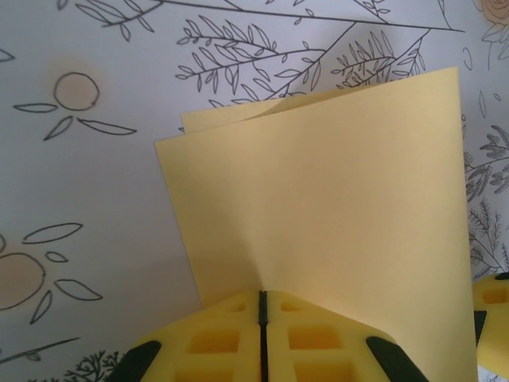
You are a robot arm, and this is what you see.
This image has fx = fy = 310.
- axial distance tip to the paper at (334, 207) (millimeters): 19
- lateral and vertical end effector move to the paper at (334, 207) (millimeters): right: 23; up: 24
